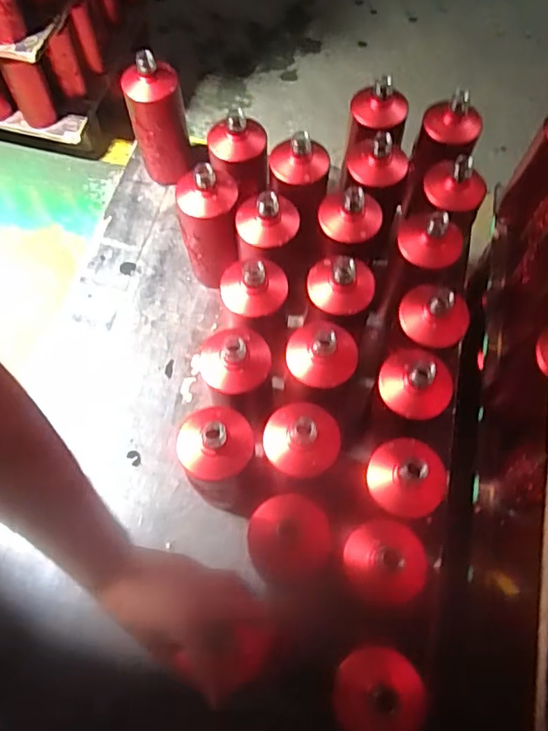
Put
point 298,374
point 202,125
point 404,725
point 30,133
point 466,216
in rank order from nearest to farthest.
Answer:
point 404,725
point 298,374
point 466,216
point 30,133
point 202,125

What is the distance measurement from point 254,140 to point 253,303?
26.1 cm

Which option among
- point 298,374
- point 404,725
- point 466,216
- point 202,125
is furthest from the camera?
point 202,125

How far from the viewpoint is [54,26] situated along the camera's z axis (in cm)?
113.5

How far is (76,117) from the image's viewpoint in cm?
129.7

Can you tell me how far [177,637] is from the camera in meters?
0.48

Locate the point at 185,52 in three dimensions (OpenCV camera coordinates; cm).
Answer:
(-24.5, -86.3, 153.0)

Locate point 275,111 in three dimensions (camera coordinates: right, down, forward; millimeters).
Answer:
(3, -677, 1481)

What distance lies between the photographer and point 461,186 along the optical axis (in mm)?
727

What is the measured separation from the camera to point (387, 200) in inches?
36.82

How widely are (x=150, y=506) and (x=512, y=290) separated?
0.60 meters

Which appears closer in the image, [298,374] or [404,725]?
[404,725]

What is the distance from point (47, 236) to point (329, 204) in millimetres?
859

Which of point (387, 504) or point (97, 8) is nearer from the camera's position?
point (387, 504)

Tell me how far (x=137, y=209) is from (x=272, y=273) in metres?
0.36

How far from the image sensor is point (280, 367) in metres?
0.81

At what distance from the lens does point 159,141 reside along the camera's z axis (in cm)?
87.0

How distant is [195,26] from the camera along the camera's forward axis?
1580 mm

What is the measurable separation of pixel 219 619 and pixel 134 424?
1.190 feet

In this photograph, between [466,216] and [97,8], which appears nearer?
[466,216]

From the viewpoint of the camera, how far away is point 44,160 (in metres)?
1.39

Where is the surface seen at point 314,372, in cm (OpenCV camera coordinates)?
(4.6, 0.8, 63.1)

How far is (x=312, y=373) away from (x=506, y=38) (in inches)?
54.54
